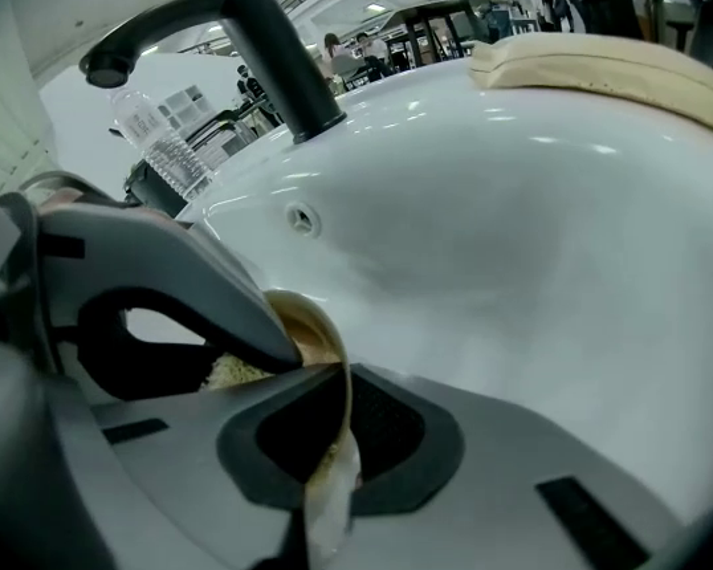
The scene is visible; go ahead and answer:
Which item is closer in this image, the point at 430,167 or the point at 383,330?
the point at 430,167

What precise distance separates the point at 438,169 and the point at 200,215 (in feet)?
0.862

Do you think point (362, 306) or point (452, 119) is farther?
point (362, 306)

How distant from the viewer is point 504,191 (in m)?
0.067

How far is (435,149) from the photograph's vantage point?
0.232 feet

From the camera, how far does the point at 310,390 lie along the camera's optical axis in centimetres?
7.8

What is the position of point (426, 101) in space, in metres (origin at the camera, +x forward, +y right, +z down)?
(0.078, 0.038, -0.096)

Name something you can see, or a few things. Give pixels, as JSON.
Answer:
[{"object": "scrubber", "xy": [235, 369]}]

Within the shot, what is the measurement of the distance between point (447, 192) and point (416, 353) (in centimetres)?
9.2

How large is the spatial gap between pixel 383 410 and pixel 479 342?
67 millimetres

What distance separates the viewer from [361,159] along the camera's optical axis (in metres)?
0.089

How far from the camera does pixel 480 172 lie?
67 millimetres

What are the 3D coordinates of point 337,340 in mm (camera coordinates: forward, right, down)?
(113, -11, 32)

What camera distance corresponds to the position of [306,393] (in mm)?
76

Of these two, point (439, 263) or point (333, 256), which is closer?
point (439, 263)

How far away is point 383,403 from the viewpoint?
76mm

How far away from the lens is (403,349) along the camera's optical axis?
124 millimetres

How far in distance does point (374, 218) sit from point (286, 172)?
0.230ft
